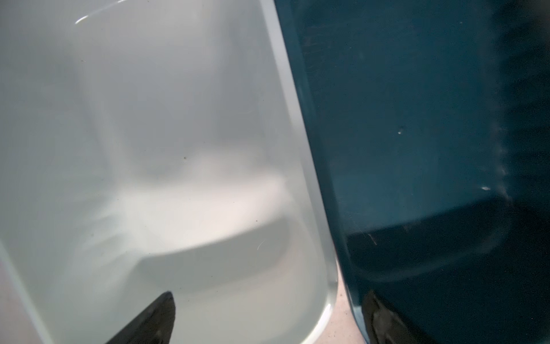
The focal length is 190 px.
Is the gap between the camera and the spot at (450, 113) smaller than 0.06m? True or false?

false

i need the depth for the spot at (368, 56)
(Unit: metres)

about 0.138m

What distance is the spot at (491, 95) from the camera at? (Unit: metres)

about 0.140m

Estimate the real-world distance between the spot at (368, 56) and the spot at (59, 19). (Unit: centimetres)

about 22.4cm

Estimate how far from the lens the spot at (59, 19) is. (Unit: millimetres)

about 140mm

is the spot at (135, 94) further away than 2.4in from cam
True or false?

true

